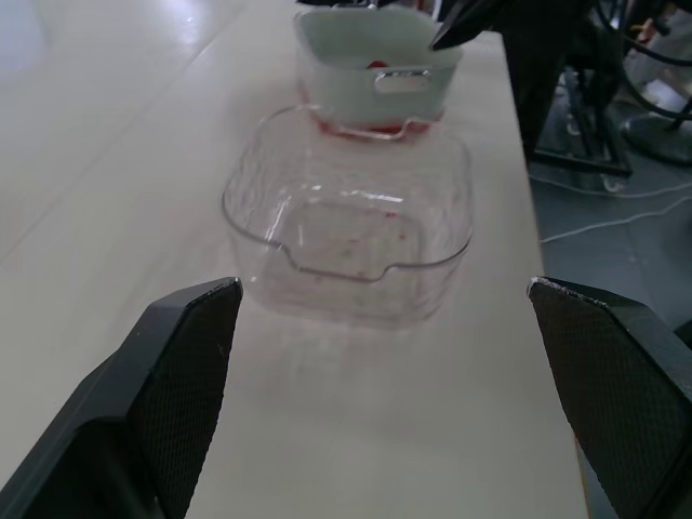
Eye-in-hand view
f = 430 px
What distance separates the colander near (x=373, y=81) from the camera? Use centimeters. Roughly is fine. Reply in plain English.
In this image, the depth of the colander near (x=373, y=81) is roughly 38 centimetres.
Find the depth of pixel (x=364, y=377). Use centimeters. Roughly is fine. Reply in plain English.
The depth of pixel (x=364, y=377) is 25 centimetres.
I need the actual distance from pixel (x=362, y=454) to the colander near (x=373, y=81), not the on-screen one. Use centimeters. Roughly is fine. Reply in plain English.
A string stretched from pixel (x=362, y=454) to the colander near (x=373, y=81) would measure 30 centimetres.
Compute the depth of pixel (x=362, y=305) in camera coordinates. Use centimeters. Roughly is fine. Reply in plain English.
Pixel (x=362, y=305) is at a depth of 29 centimetres.
